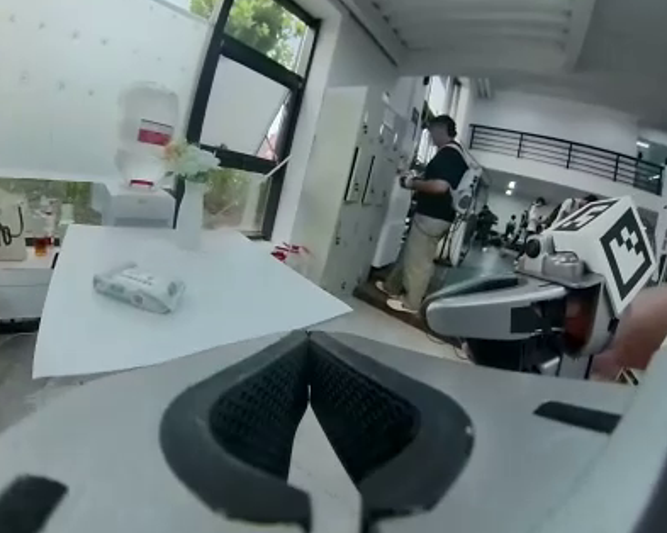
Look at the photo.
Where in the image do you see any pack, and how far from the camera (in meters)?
[140, 289], 0.45 m
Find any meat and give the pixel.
No meat visible
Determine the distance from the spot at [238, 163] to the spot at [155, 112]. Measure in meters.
1.11 m
